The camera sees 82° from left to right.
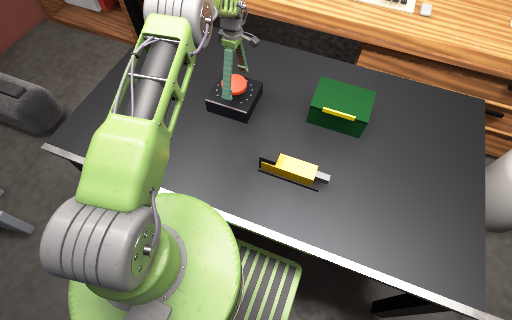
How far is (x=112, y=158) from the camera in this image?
0.422 m

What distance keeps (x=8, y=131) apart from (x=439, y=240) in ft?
8.768

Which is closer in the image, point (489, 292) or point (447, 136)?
point (447, 136)

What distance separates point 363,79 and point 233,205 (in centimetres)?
82.9

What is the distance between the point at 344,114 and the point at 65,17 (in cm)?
285.1

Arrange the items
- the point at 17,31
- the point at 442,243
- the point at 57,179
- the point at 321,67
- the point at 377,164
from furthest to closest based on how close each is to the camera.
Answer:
the point at 17,31
the point at 57,179
the point at 321,67
the point at 377,164
the point at 442,243

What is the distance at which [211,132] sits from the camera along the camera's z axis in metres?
1.176

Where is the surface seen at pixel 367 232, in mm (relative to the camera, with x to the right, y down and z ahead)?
(370, 241, 980)

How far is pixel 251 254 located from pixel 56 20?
2874mm

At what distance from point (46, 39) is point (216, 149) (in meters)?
2.472

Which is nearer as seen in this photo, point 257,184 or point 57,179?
point 257,184

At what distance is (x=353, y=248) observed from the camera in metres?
0.953

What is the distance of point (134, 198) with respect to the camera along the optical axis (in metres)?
0.419

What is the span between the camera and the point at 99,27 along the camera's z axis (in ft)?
8.609

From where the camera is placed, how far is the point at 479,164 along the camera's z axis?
111.8 cm

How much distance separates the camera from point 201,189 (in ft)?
3.447

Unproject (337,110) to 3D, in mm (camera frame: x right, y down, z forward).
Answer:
(305, -186, 1106)

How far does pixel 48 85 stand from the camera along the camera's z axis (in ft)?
7.662

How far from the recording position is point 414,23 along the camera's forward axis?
1.575m

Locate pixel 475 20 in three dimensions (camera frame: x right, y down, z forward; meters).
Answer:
(1.187, -0.754, 1.595)

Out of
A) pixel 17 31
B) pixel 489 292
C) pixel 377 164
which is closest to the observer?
pixel 377 164

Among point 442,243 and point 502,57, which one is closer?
point 442,243

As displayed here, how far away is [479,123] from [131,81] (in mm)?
1345
